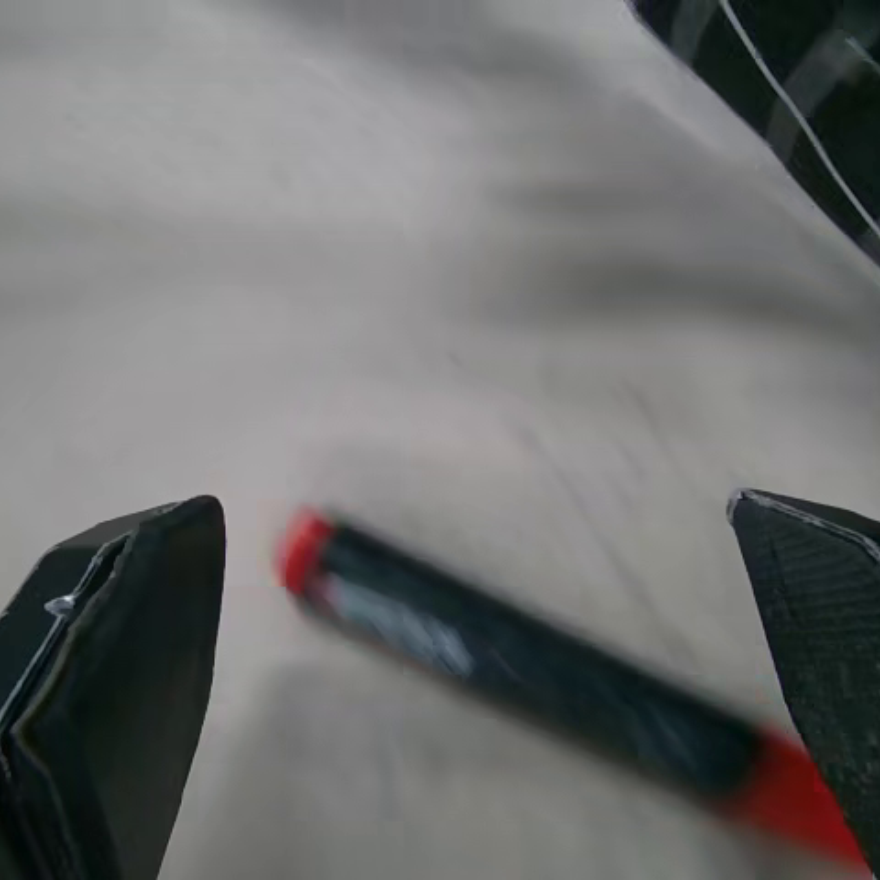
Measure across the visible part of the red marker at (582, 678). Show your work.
True size ≈ 1.6 cm
Endpoints: (557, 732), (598, 648)
Apparent size = √((598 − 557)² + (732 − 648)²) = 93 px
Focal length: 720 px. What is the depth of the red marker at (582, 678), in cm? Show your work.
Distance = focal length × true size / apparent size = 720 × 1.6 / 93 = 12.4 cm
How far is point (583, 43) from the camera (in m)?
0.250
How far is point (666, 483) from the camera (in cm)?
15.6
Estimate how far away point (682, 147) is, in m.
0.228
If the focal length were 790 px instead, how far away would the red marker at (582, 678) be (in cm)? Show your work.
Distance = focal length × true size / apparent size = 790 × 1.6 / 93 = 13.6 cm
